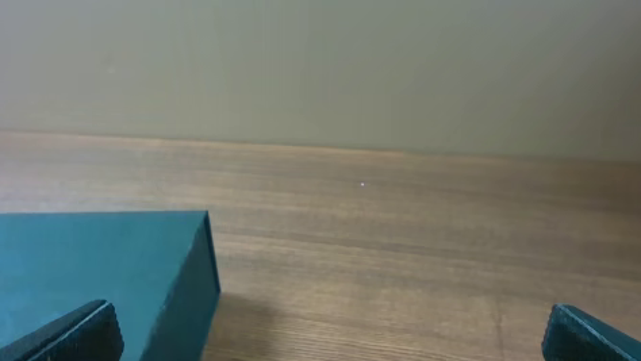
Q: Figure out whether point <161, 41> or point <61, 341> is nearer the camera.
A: Point <61, 341>
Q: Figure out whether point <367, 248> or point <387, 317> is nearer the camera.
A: Point <387, 317>
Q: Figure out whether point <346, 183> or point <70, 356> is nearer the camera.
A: Point <70, 356>
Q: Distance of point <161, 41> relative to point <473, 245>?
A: Approximately 49.5 cm
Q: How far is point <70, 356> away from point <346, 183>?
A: Approximately 47.5 cm
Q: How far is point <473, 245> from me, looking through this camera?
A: Approximately 42.8 cm
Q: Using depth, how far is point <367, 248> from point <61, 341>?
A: Approximately 36.7 cm
